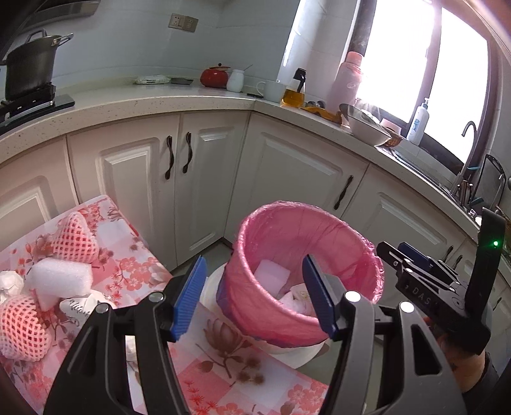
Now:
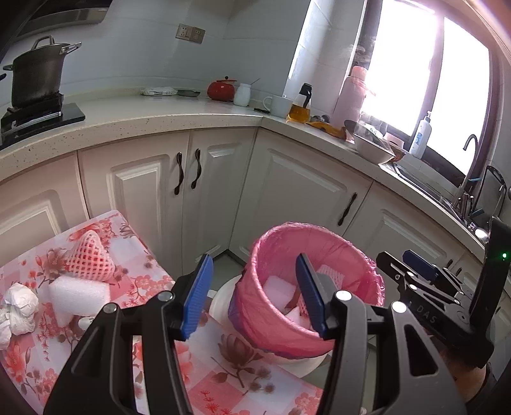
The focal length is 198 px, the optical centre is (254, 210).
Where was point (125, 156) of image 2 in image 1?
[114, 139]
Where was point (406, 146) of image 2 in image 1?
[403, 132]
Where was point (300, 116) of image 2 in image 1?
[294, 101]
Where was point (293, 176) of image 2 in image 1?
[287, 160]
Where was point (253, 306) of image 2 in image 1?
[240, 288]
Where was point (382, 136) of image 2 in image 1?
[379, 122]
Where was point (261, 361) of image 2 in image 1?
[249, 349]
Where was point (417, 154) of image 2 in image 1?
[414, 141]
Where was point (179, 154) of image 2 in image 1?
[169, 137]
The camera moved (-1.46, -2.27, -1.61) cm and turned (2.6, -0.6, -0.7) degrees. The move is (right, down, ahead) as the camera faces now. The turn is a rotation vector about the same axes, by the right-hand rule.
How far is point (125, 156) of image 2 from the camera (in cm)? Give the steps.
Match in image 1: (114, 139)
Lens distortion: too large to triangulate
Depth by eye ≈ 34.9 cm
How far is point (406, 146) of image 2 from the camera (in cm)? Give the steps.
Match in image 1: (403, 132)
Lens distortion: too large to triangulate
Depth by eye ≈ 82.8 cm
